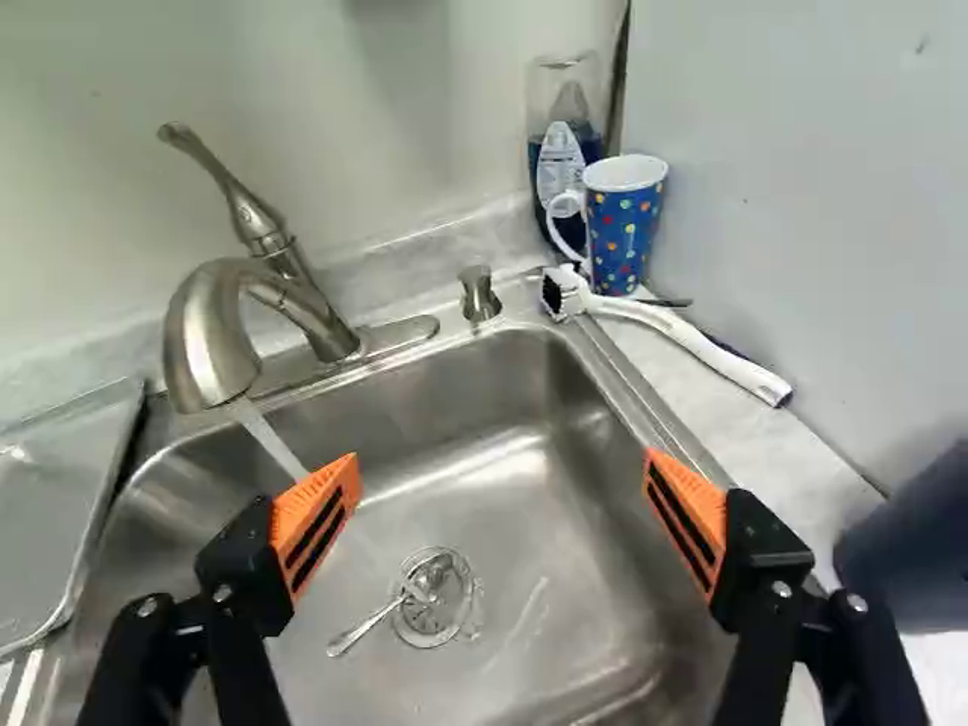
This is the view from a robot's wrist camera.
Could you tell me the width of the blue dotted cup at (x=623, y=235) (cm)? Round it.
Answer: Roughly 12cm.
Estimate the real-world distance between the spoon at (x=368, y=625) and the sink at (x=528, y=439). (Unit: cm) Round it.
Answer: About 32cm.
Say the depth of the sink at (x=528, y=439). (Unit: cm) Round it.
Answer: Approximately 55cm.
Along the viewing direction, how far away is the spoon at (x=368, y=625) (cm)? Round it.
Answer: I'd say 45cm.
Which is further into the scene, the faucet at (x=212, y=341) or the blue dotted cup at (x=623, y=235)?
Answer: Probably the blue dotted cup.
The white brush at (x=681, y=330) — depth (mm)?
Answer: Its depth is about 383mm.
